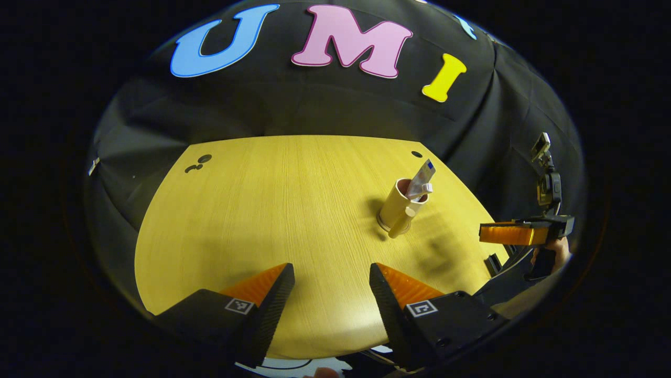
Prompt: how far the point at 329,145 from the tube located at 421,179
(Unit: m) Round it. Just the number.
Response: 0.41

Prompt: how far the point at 407,91 from the coaster located at 384,226
(Unit: m) Round it. Just the number.
Response: 0.55

Prompt: how far the point at 211,234 from the point at 321,159
(Unit: m) Round it. Just the number.
Response: 0.39

Prompt: how far the point at 196,192 from the point at 251,170
(Unit: m) Round it. Just the number.
Response: 0.17

Prompt: Need depth of the tube located at 421,179 from the camera. (Unit: m) Round it. Just the number.
Response: 0.28

